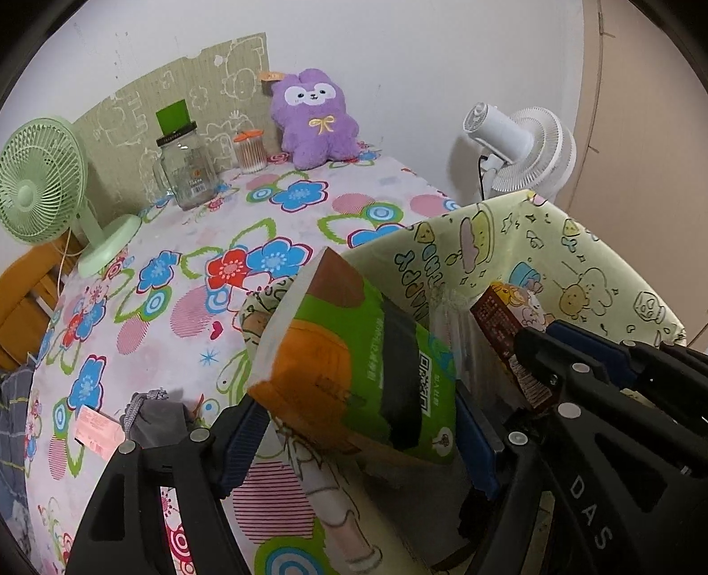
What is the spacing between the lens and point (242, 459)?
0.07 metres

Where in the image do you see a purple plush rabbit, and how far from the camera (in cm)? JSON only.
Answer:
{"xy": [315, 120], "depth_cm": 39.5}

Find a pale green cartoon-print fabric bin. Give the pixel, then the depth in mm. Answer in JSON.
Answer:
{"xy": [579, 259], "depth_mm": 135}

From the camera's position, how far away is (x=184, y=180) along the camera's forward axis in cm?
35.7

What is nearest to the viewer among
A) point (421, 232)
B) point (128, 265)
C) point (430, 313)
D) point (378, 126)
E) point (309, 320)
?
point (309, 320)

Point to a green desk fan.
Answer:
[38, 183]

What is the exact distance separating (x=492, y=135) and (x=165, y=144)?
0.62m

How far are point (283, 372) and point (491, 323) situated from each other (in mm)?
116

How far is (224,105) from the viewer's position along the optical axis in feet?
1.34

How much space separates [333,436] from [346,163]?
44.7 centimetres

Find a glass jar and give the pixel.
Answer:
[185,170]

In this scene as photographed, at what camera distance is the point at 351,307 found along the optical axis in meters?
0.08

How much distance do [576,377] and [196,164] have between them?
1.611 ft

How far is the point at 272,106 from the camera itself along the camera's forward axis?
15.87 inches

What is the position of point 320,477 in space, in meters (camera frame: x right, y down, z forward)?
(-0.009, 0.049, 0.059)

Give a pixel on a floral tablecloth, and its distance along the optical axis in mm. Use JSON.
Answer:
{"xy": [185, 272], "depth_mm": 278}

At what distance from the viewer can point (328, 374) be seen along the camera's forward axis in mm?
60

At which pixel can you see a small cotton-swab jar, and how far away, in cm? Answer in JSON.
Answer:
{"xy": [250, 150], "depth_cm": 42.7}

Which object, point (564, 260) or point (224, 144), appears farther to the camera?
point (224, 144)

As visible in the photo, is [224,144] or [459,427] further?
[224,144]

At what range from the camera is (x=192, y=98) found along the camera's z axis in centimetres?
36.9

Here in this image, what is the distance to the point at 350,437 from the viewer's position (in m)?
0.06

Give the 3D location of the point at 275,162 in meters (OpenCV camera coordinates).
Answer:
(-0.150, -0.243, 0.478)
